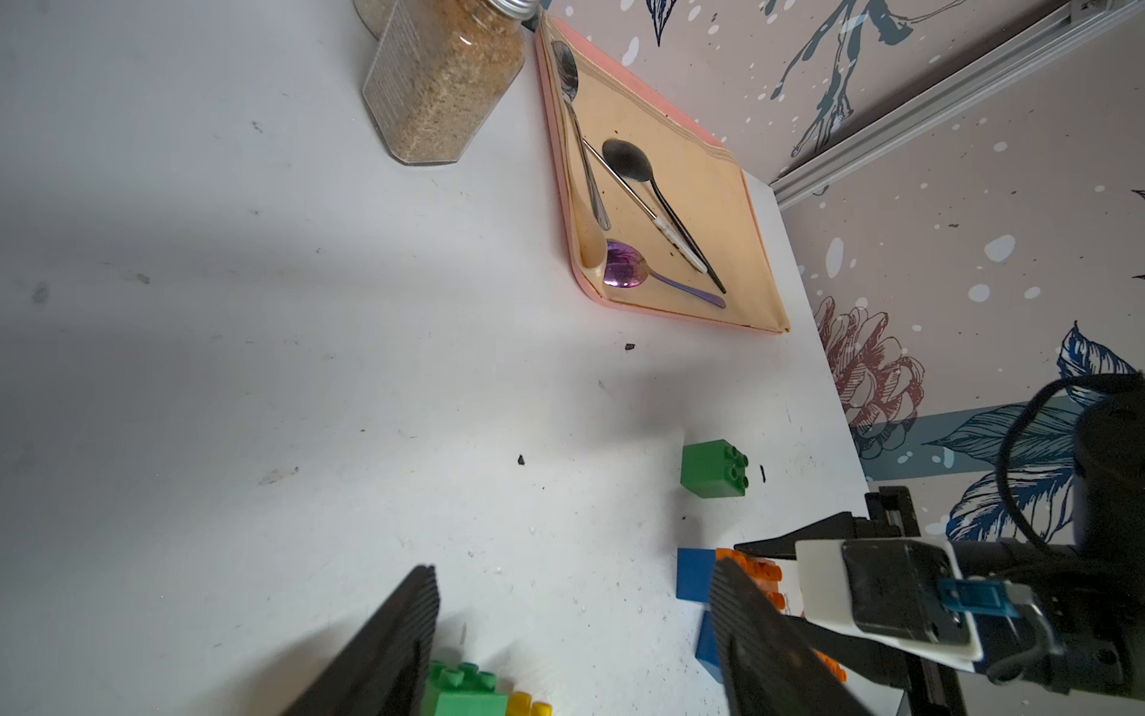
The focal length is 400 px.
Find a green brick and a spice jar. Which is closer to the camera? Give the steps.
Green brick: pixel (713, 468), depth: about 31.1 cm
Spice jar: pixel (451, 46), depth: about 18.1 cm
Comparison: 18.1 < 31.1
Closer to the camera: spice jar
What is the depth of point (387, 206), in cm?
22.6
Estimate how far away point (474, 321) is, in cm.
24.3
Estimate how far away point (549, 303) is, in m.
0.287
